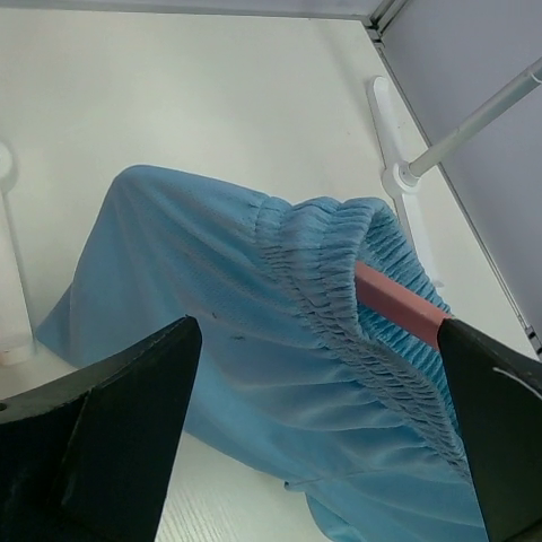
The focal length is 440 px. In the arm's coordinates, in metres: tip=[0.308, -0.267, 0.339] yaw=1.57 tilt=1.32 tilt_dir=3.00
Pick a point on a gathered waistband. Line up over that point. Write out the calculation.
Gathered waistband: at (348, 294)
Spot straight below the gripper: (146, 417)
Offset right in the image ~ 0.005 m
Offset up in the image ~ 0.012 m
Image right, in the arm's axes = (cos(yaw), sin(yaw)) = (cos(1.57), sin(1.57)) = (0.001, 1.000)
Image up, in the arm's axes = (-sin(yaw), cos(yaw)) = (-1.000, 0.001)
Move = offset right * image right + offset up * image up = 0.005 * (0.001, 1.000) + 0.012 * (-1.000, 0.001) = (-0.012, 0.005) m
Target = tip + move = (0.308, -0.267) + (-0.012, 0.005) = (0.296, -0.262) m
Distance to move = sqrt((-0.012)**2 + 0.005**2) = 0.013 m
Already lined up (within 0.02 m)? 0.013 < 0.02, so yes
